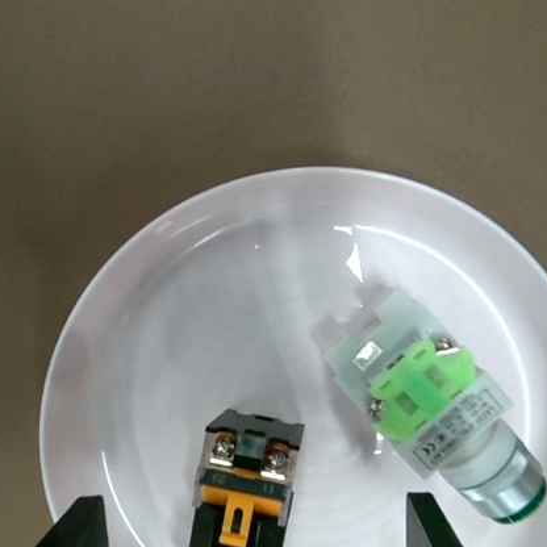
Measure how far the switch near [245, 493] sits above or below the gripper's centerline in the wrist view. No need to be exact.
0.01 m up

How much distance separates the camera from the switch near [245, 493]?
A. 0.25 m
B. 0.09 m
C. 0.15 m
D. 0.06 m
C

